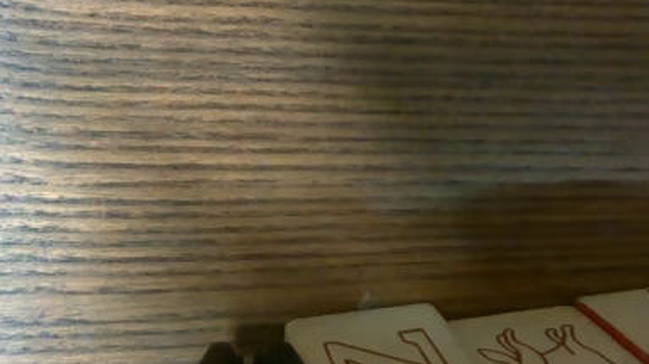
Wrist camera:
which is deeper the spot at x=24, y=31 or the spot at x=470, y=201
Answer:
The spot at x=470, y=201
I need to know if the spot at x=522, y=203 is closer than 24 cm to the camera. Write 1 for yes and 0 for no.
Answer:
1
Depth ordering question: the spot at x=222, y=349 in front of the spot at x=620, y=206 relative to the camera? Write 1 for yes and 0 for no.
Answer:
1
What distance is the spot at x=588, y=283 from the camera at?
Answer:
11.9 cm
From the camera, how far is the spot at x=562, y=315?
Answer:
11.5 cm
Distance from the spot at x=24, y=31 to the spot at x=522, y=203?
Answer:
8.9 cm
